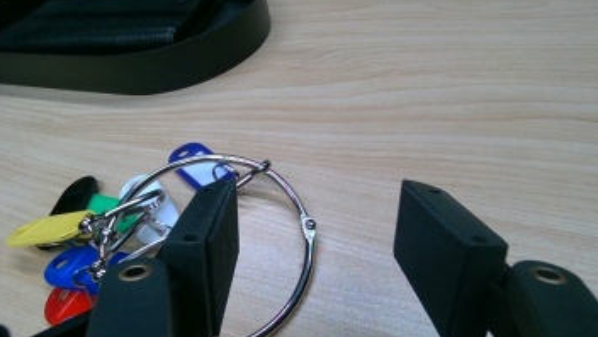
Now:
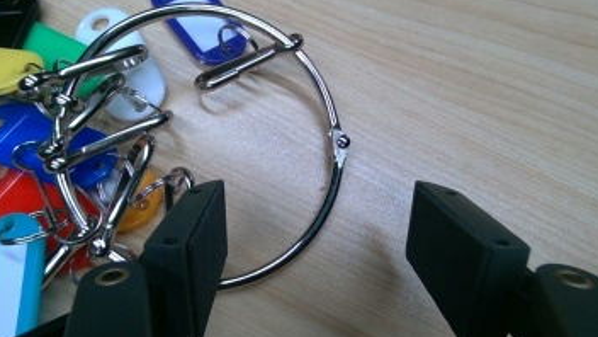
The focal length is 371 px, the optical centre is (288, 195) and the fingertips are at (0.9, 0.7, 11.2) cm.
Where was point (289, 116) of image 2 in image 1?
[272, 218]
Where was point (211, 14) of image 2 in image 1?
[207, 161]
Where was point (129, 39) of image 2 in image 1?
[152, 187]
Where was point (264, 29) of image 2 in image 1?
[243, 162]
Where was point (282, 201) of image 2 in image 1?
[270, 280]
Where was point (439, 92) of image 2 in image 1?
[386, 176]
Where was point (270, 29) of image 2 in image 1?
[247, 161]
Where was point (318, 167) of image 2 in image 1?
[297, 250]
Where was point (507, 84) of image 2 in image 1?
[440, 159]
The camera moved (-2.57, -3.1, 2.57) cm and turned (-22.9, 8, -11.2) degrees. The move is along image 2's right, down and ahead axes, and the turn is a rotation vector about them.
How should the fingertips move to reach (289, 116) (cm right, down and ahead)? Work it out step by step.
Match in image 1: (272, 218)
Lens distortion: small
Corrected for the turn = (272, 218) rotated by (22.9, -8, 11.2) degrees = (227, 55)
Disparity in x = 227 - 289 = -62 px
Pixels from centre = 227 - 288 = -61 px
Depth = (focal length × move right - pixels from centre × move ahead) / disparity = (371 × (-2.57) - (-61) × 2.57) / (-62) = (-953.47 - (-156.77)) / (-62) = -796.7 / (-62) = 12.9 cm
Right of the camera = (x - centre x) × depth / focal length = (289 - 288) × 12.9 / 371 = 0.0 cm
Down from the camera = (y - centre y) × depth / focal length = (116 - 195) × 12.9 / 371 = -2.7 cm
Offset = (right, down, depth) - fingertips = (0.0, -2.7, 12.9) - (0.9, 0.7, 11.2) = (-0.9, -3.4, 1.7) cm
Between the fingers? no
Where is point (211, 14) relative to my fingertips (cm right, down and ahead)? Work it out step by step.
Match in image 1: (207, 161)
Lens distortion: small
Corrected for the turn = (207, 161) rotated by (22.9, -8, 11.2) degrees = (161, -33)
Disparity in x = 161 - 211 = -50 px
Pixels from centre = 161 - 288 = -127 px
Depth = (focal length × move right - pixels from centre × move ahead) / disparity = (371 × (-2.57) - (-127) × 2.57) / (-50) = (-953.47 - (-326.39)) / (-50) = -627.08 / (-50) = 12.5 cm
Right of the camera = (x - centre x) × depth / focal length = (211 - 288) × 12.5 / 371 = -2.6 cm
Down from the camera = (y - centre y) × depth / focal length = (14 - 195) × 12.5 / 371 = -6.1 cm
Offset = (right, down, depth) - fingertips = (-2.6, -6.1, 12.5) - (0.9, 0.7, 11.2) = (-3.5, -6.8, 1.3) cm
Between the fingers? no
